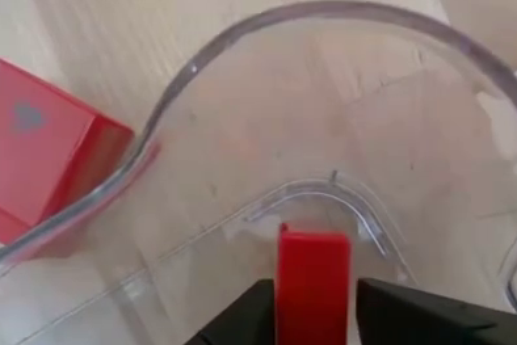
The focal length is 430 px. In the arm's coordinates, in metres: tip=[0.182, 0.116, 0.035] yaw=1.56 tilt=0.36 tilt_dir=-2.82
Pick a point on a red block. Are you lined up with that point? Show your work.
Red block: at (312, 303)
Spot straight below the gripper: (321, 299)
Error right in the picture ≈ -0.002 m
Error up in the picture ≈ 0.002 m
Picture right, in the arm's axes = (cos(yaw), sin(yaw)) = (cos(1.56), sin(1.56)) = (0.011, 1.000)
Picture up, in the arm's axes = (-sin(yaw), cos(yaw)) = (-1.000, 0.011)
Move = error right × picture right + error up × picture up = -0.002 × (0.011, 1.000) + 0.002 × (-1.000, 0.011) = (-0.002, -0.002) m
New position = tip + move = (0.182, 0.116) + (-0.002, -0.002) = (0.180, 0.114) m
Length of the move = √((-0.002)² + (-0.002)²) = 0.003 m
Lined up (within 0.02 m)? 0.003 < 0.02, so yes
